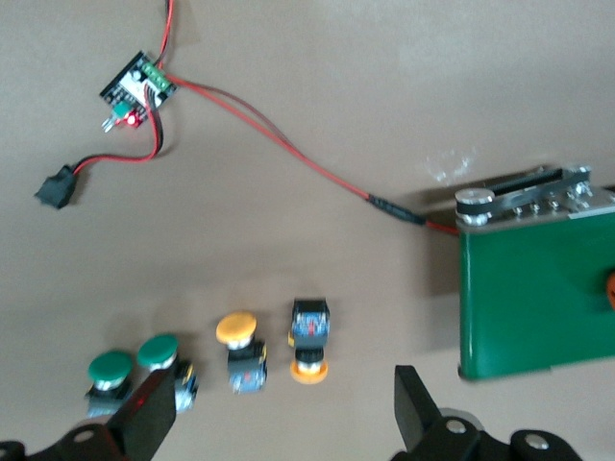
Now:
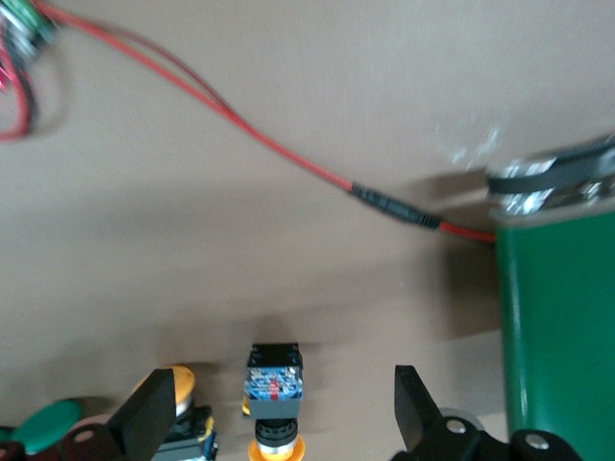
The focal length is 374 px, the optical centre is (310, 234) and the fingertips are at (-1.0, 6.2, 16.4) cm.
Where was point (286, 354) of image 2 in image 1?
[319, 306]
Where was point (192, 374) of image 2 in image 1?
[254, 317]
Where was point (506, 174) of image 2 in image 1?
[466, 202]
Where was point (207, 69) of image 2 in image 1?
[274, 116]
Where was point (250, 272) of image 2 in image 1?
[295, 250]
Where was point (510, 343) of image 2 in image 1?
[464, 307]
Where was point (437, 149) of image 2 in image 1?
[427, 172]
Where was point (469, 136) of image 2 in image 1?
[449, 164]
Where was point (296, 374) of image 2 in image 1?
[325, 319]
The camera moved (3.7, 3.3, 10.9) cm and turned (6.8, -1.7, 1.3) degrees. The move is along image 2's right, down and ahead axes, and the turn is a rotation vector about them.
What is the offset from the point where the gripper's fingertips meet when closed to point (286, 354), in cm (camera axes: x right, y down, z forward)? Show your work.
Same point in image 1: (319, 306)
Lens distortion: small
Without the rotation = (319, 306) rotated by (-6.8, 1.7, -1.3) degrees = (333, 353)
Shift in x = 333 − 286 = 47 px
Pixels from centre = 333 − 310 = 23 px
Depth = (focal length × move right − pixels from centre × move ahead) ÷ shift = (374 × 3.7 − 23 × 10.9) ÷ 47 = (1383.8 − 250.7) ÷ 47 = 1133.1 ÷ 47 = 24.1 cm
Right of the camera = (x − centre x) × depth ÷ focal length = (286 − 310) × 24.1 ÷ 374 = -1.5 cm
Down from the camera = (y − centre y) × depth ÷ focal length = (354 − 234) × 24.1 ÷ 374 = 7.7 cm
From the fingertips = (right, down, depth) − fingertips = (-1.5, 7.7, 24.1) − (-1.0, 6.2, 16.4) = (-0.5, 1.5, 7.7) cm
Between the fingers? no
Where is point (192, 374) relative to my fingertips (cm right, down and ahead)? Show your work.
Same point in image 1: (254, 317)
Lens distortion: small
Without the rotation = (254, 317) rotated by (-6.8, 1.7, -1.3) degrees = (266, 366)
Shift in x = 266 − 192 = 74 px
Pixels from centre = 266 − 310 = -44 px
Depth = (focal length × move right − pixels from centre × move ahead) ÷ shift = (374 × 3.7 − (-44) × 10.9) ÷ 74 = (1383.8 − (-479.6)) ÷ 74 = 1863.4 ÷ 74 = 25.2 cm
Right of the camera = (x − centre x) × depth ÷ focal length = (192 − 310) × 25.2 ÷ 374 = -8.0 cm
Down from the camera = (y − centre y) × depth ÷ focal length = (374 − 234) × 25.2 ÷ 374 = 9.4 cm
From the fingertips = (right, down, depth) − fingertips = (-8.0, 9.4, 25.2) − (-1.0, 6.2, 16.4) = (-7.0, 3.2, 8.8) cm
Between the fingers? no
